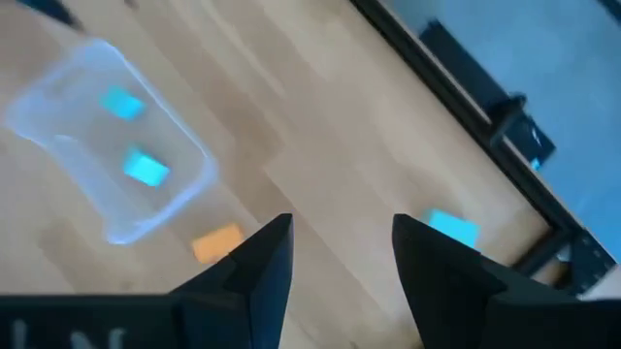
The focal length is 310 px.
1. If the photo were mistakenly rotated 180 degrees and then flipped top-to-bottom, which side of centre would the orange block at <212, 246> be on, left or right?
right
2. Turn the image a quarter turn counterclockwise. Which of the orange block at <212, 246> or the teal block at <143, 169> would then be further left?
the teal block
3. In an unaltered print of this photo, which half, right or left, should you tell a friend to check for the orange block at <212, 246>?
left
